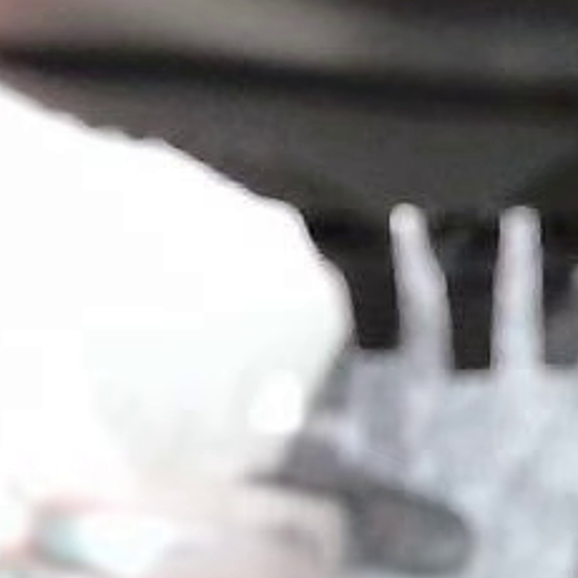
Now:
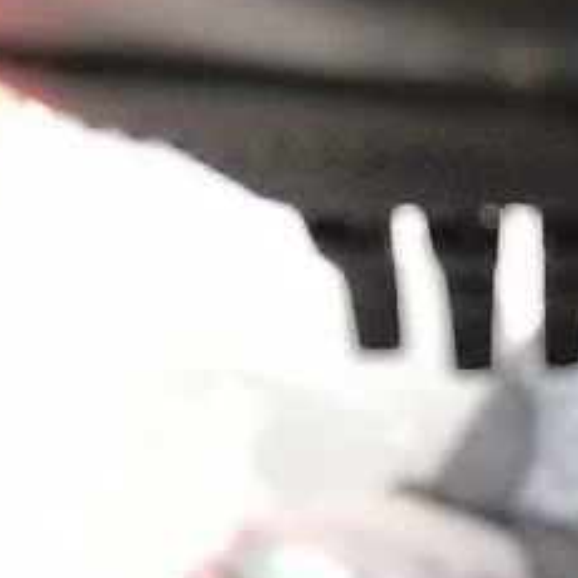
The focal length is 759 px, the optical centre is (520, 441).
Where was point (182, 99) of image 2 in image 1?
on the gripper
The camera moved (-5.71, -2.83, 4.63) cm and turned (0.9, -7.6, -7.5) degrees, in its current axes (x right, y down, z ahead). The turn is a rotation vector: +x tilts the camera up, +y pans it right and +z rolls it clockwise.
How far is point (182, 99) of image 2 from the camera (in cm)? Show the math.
Same point in image 1: it moves with the camera, so can't triangulate
Estimated depth ≈ 5.2 cm
